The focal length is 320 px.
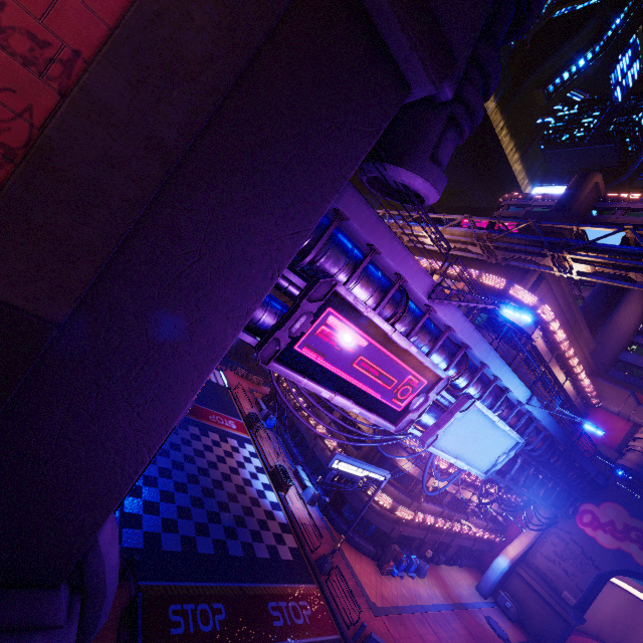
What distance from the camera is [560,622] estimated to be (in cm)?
2867

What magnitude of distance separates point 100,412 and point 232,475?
1934cm

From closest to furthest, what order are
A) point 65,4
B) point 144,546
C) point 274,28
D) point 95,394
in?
point 65,4 < point 274,28 < point 95,394 < point 144,546

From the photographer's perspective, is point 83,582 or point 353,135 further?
point 83,582

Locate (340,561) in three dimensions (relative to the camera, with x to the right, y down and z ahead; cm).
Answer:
(125, 1618, 2170)

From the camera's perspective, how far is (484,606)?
95.2 feet

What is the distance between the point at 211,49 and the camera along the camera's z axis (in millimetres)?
4172

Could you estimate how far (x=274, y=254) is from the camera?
6.71 m

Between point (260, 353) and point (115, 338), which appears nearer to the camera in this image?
point (115, 338)

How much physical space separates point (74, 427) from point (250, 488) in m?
19.6

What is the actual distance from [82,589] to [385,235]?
38.3 feet

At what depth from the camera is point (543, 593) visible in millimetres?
30047

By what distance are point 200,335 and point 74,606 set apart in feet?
22.8

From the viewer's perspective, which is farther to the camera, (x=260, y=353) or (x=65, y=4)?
(x=260, y=353)

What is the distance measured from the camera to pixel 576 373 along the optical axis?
1192 inches

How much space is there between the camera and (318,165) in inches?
257

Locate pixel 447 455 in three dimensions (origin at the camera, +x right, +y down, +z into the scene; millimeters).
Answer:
(5901, 6277, 15047)

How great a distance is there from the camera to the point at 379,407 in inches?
462

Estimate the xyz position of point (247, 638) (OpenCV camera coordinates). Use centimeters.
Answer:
(-310, 1332, 1351)

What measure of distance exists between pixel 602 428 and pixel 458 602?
23.8 metres

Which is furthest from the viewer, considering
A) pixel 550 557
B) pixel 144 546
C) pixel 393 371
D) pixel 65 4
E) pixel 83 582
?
pixel 550 557

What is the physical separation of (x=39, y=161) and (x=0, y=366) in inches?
105

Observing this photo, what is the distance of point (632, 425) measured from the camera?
109 feet
